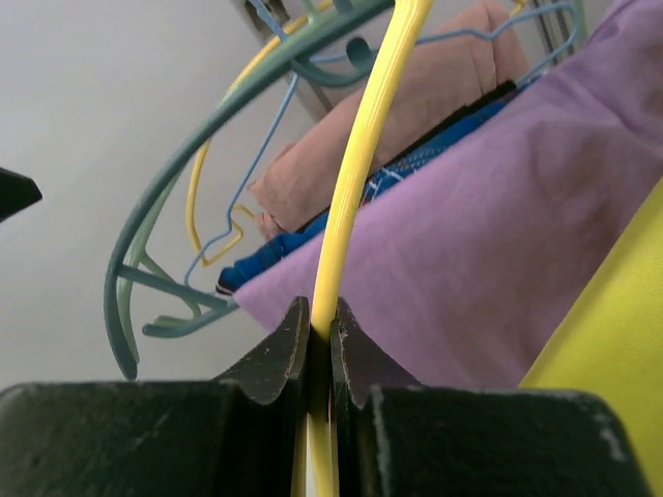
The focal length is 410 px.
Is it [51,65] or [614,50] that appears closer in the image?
[614,50]

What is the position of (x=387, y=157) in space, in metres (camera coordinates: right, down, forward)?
(0.054, -0.089, 0.385)

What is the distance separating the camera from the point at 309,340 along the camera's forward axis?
0.104 metres

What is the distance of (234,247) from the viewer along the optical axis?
506mm

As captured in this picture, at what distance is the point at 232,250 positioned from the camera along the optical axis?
0.514 meters

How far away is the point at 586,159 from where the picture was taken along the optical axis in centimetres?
18.7

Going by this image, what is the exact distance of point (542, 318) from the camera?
21.4 centimetres

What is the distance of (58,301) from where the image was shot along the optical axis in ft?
1.772

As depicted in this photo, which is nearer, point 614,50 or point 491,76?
point 614,50

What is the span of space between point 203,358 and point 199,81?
0.405m

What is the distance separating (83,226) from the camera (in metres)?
0.505

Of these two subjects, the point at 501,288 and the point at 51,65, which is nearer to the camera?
the point at 501,288

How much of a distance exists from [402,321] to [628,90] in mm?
151

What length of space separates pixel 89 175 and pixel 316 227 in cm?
36.4

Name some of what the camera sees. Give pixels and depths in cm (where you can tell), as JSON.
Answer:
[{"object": "hanger", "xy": [357, 176]}, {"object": "purple garment", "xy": [497, 260], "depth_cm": 20.1}]

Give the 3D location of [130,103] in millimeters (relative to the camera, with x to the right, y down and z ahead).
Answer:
(-229, -170, 458)

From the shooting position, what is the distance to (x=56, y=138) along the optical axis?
0.457 meters

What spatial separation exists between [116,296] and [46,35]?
1.222ft
